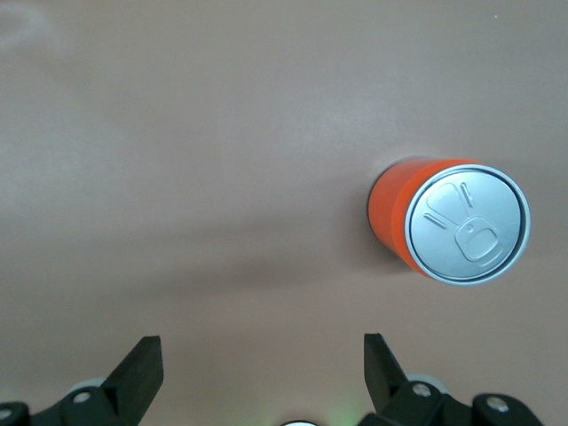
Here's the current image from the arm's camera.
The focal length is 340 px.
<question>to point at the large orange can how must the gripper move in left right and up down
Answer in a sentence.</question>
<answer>Adjust 23.5 cm right and 2.5 cm up.</answer>
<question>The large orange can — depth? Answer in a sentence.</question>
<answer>The depth is 45.4 cm.</answer>
